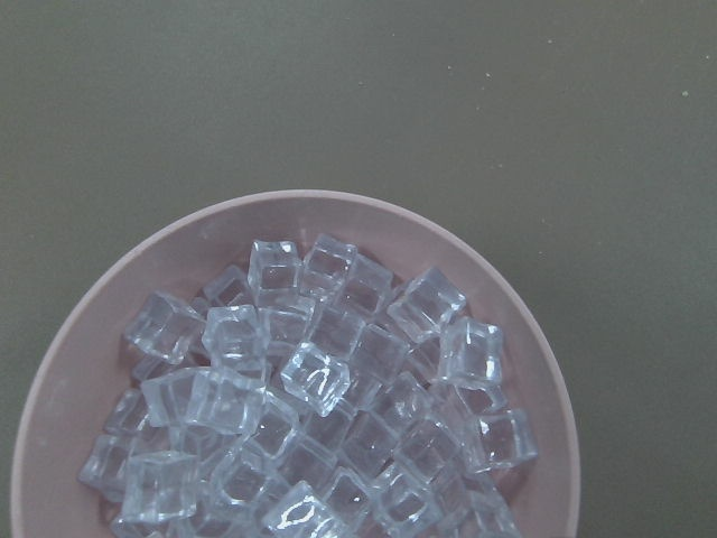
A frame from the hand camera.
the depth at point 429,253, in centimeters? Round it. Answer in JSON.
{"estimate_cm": 22}
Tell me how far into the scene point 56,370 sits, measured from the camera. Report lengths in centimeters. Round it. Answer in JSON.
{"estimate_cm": 19}
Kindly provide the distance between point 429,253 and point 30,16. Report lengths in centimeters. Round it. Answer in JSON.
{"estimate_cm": 32}
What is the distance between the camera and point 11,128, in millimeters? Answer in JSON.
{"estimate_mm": 321}
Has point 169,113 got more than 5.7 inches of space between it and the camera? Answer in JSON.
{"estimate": true}
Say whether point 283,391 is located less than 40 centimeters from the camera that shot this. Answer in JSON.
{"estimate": true}
